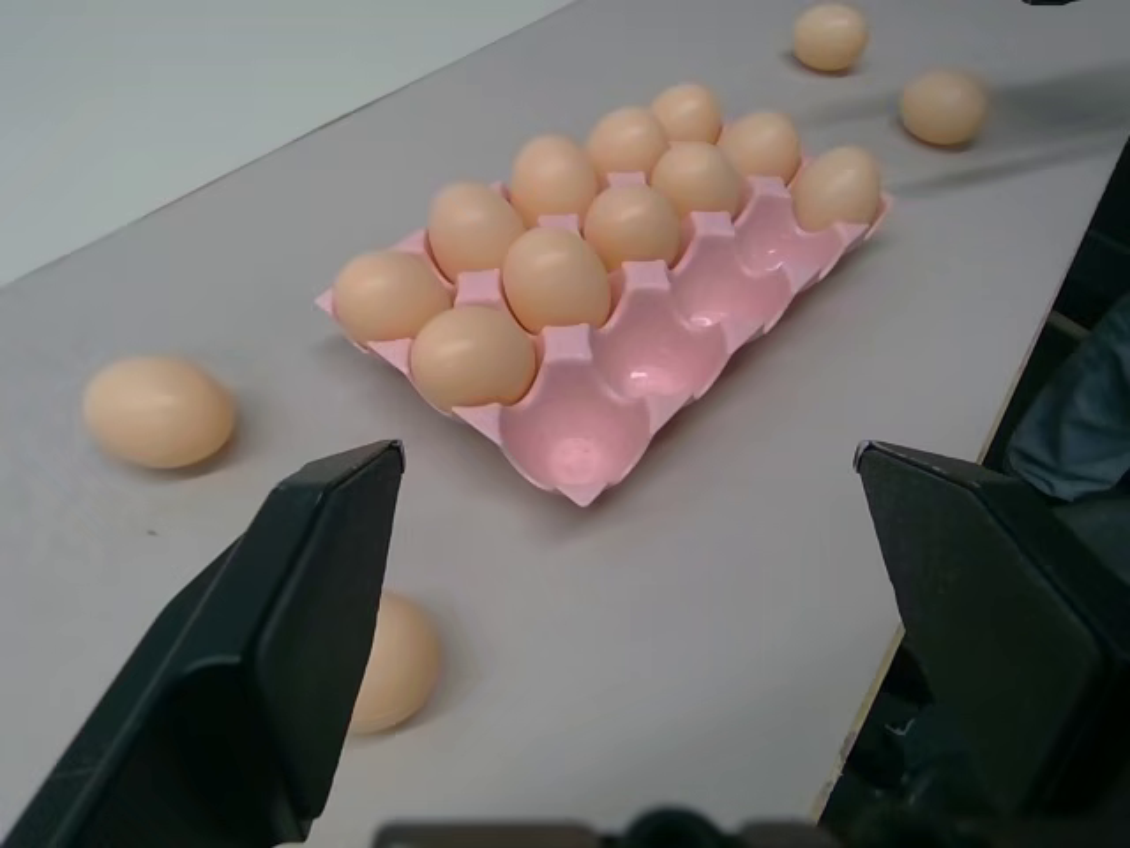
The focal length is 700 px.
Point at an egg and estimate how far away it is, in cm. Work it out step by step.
Position in the image: (398, 663)
Edge pixels: (387, 730), (417, 605)
Apparent size = sqrt((417 - 387)^2 + (730 - 605)^2) = 129 px
True size: about 3.3 cm
Distance from the camera = focal length * true size / apparent size = 700 * 3.3 / 129 = 17.9 cm
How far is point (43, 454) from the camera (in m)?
0.246
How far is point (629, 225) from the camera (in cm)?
26.6
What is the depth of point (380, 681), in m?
0.173
